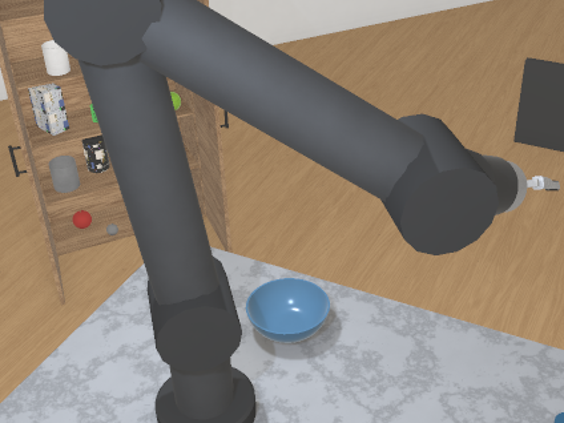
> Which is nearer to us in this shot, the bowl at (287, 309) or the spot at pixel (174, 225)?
spot at pixel (174, 225)
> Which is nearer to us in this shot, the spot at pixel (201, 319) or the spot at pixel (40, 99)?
spot at pixel (201, 319)
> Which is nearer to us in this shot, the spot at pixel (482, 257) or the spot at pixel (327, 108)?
spot at pixel (327, 108)
